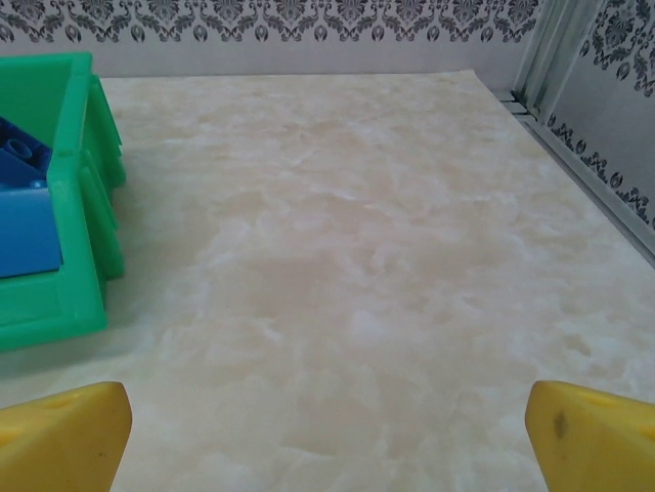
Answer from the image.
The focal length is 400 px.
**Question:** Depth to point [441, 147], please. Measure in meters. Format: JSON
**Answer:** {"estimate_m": 0.339}

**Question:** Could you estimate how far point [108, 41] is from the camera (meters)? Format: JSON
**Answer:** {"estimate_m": 0.388}

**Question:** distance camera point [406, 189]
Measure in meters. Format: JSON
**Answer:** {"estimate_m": 0.295}

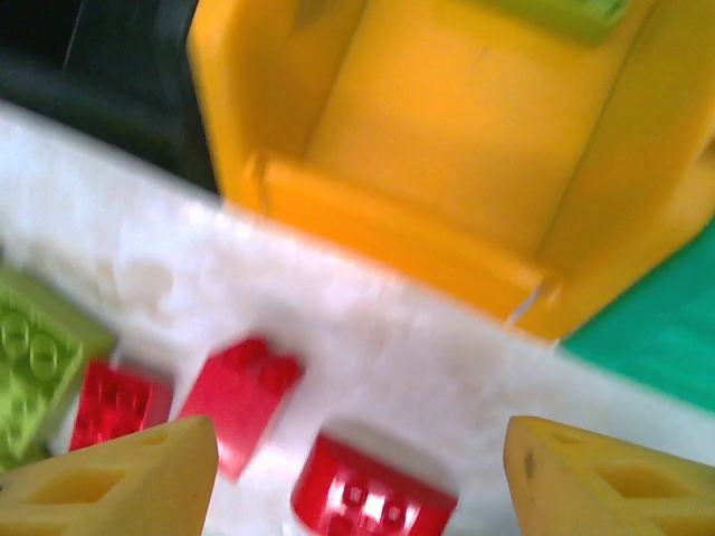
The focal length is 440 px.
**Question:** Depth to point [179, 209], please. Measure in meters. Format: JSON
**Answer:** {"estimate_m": 0.192}

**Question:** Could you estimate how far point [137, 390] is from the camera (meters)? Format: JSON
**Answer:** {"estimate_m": 0.180}

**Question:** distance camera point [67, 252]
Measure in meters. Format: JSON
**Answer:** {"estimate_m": 0.203}

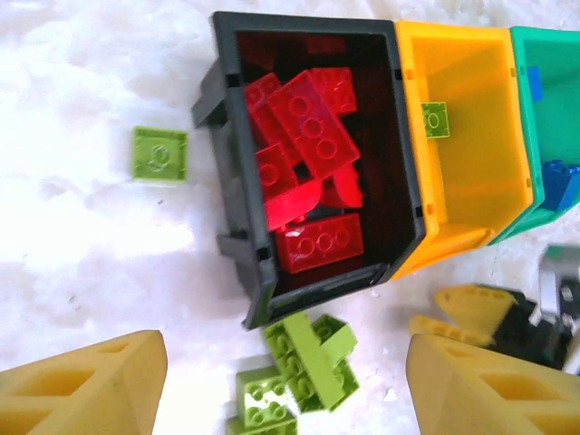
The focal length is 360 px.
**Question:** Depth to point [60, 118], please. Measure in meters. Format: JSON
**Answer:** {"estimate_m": 0.214}

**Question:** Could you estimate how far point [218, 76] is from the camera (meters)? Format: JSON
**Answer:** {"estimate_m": 0.189}

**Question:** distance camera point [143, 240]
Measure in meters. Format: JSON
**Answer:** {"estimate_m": 0.234}

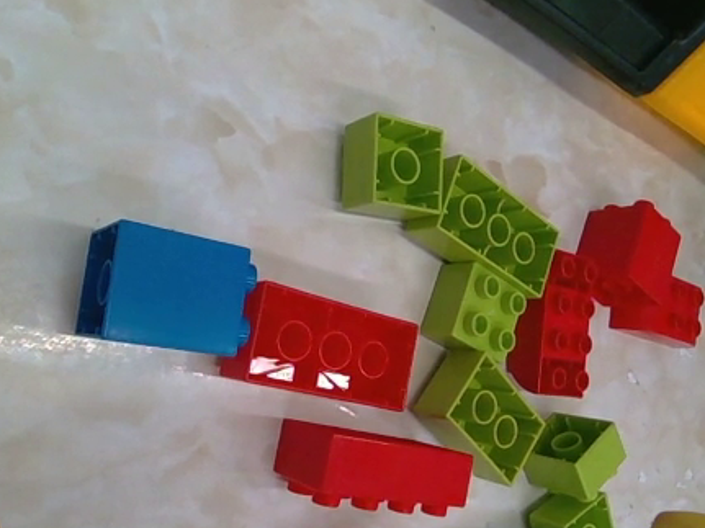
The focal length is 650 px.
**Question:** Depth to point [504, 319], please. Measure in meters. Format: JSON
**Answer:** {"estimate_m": 0.263}

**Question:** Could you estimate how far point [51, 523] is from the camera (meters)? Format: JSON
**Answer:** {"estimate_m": 0.176}

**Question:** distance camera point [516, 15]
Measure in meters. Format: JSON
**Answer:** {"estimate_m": 0.287}

